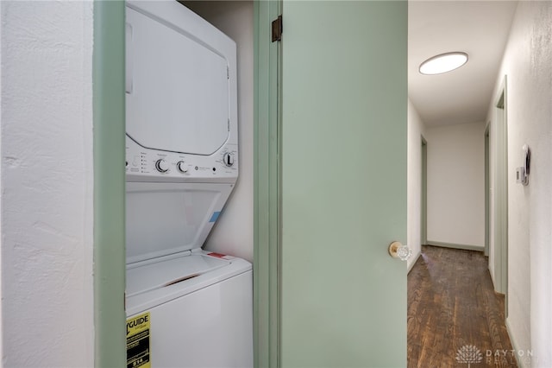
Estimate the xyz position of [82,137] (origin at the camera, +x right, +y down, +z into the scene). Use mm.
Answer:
(-350, -83, 459)

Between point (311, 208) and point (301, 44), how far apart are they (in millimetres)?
542

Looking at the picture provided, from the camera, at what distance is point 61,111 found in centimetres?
44

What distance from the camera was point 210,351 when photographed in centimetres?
88

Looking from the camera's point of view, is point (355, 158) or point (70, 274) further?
point (355, 158)

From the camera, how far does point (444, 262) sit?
3.99 metres

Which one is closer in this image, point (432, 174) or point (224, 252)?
point (224, 252)

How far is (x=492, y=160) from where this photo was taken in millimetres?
3082

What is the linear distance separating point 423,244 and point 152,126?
563cm

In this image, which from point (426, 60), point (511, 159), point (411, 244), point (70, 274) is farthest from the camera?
point (411, 244)

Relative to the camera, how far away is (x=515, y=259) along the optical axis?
1.85m

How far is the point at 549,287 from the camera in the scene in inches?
41.8

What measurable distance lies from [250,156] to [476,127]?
5284mm

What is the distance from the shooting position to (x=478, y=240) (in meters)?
4.65

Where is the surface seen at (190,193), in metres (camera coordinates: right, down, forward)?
(-0.36, 0.04, 1.05)

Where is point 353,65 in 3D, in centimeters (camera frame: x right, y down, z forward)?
(29, -45, 97)

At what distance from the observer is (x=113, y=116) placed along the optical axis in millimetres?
475

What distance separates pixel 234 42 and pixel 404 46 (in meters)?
0.77

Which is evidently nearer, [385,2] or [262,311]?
[262,311]

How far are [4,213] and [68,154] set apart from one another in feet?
0.41

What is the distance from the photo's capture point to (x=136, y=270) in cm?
95

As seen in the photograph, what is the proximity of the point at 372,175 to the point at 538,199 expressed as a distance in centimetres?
97

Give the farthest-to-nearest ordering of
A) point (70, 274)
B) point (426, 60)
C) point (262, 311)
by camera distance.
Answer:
point (426, 60) → point (262, 311) → point (70, 274)
